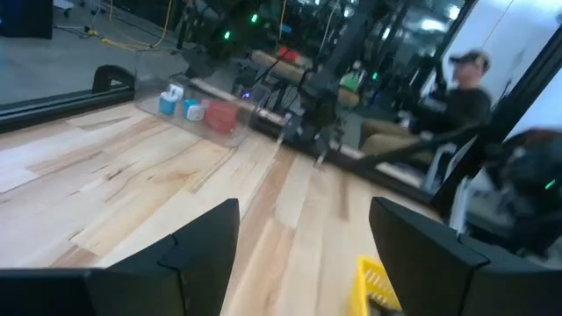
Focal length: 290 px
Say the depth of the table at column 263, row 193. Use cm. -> Around 48.3 cm
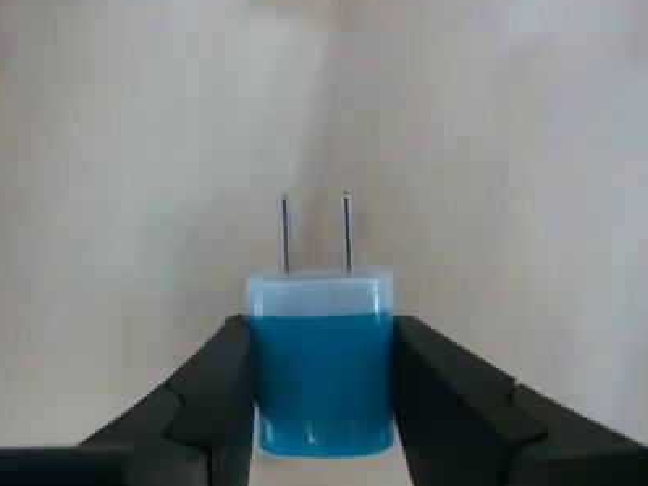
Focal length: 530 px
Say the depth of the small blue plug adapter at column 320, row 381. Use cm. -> Around 9.5 cm
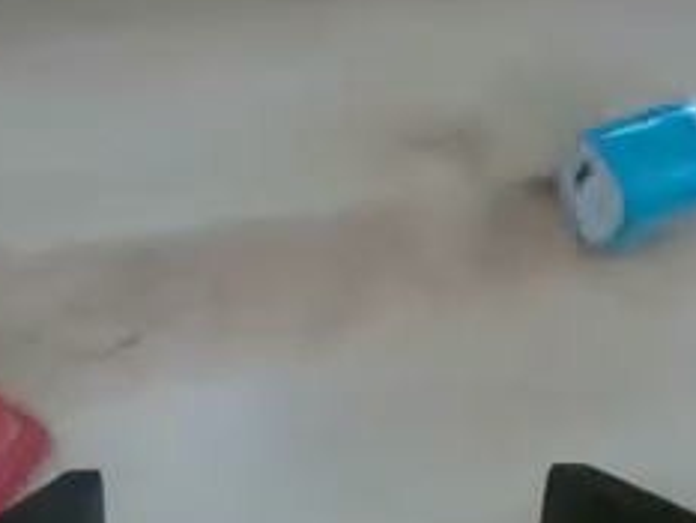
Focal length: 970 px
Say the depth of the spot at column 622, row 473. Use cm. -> Around 26.3 cm
